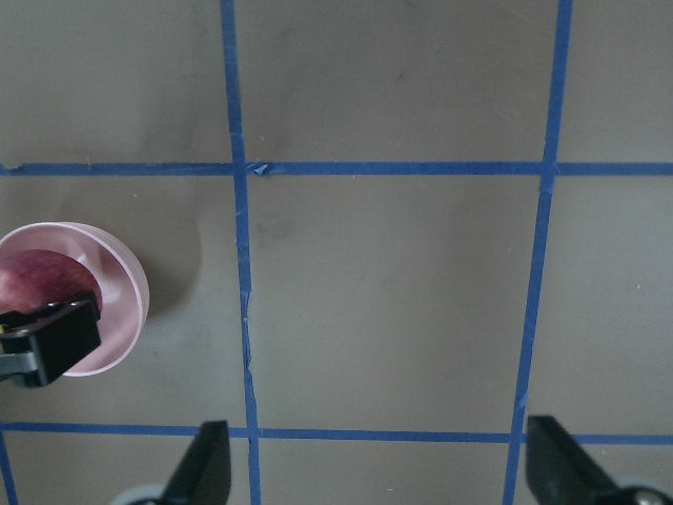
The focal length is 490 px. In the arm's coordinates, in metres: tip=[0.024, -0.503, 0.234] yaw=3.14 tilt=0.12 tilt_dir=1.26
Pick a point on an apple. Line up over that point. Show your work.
Apple: at (38, 278)
Spot straight below the gripper: (366, 261)
Gap right in the picture ≈ -0.221 m
Gap up in the picture ≈ 0.010 m, ignoring height (the point only appears below the landing spot because of the viewpoint)
Picture right, in the arm's axes = (cos(yaw), sin(yaw)) = (cos(3.14), sin(3.14)) = (-1.000, 0.002)
Picture up, in the arm's axes = (-sin(yaw), cos(yaw)) = (-0.002, -1.000)
Move = gap right × picture right + gap up × picture up = -0.221 × (-1.000, 0.002) + 0.010 × (-0.002, -1.000) = (0.221, -0.010) m
Goal = tip + move = (0.024, -0.503) + (0.221, -0.010) = (0.245, -0.513) m
Length of the move = √(0.221² + (-0.010)²) = 0.221 m
Lined up already (within 0.02 m)? 0.221 ≥ 0.02, so no
